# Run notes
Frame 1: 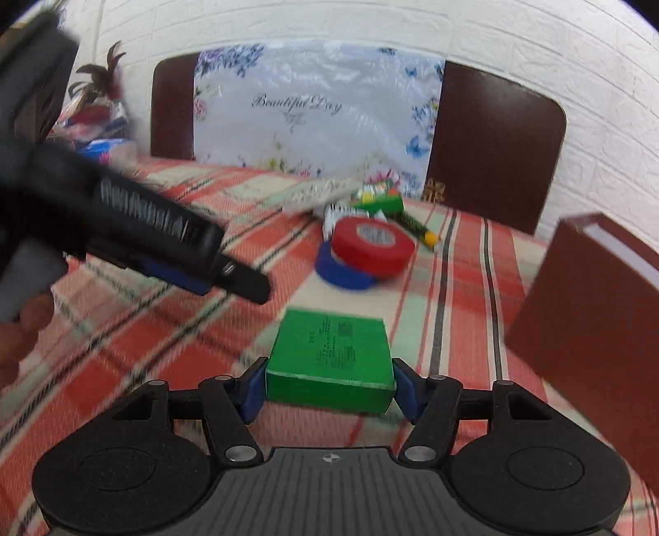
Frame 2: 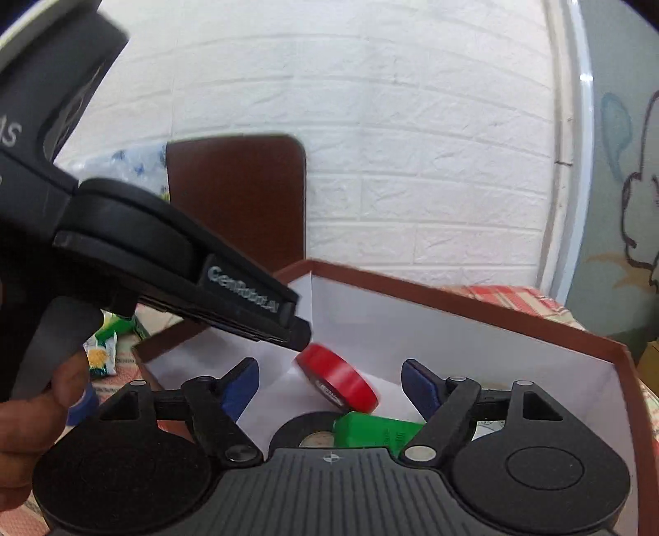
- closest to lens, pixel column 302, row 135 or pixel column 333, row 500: pixel column 333, row 500
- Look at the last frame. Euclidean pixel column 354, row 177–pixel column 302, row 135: 4 inches
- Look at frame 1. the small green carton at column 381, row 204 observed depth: 14 inches
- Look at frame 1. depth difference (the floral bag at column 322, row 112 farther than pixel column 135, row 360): 12 inches
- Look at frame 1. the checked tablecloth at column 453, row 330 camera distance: 9 inches
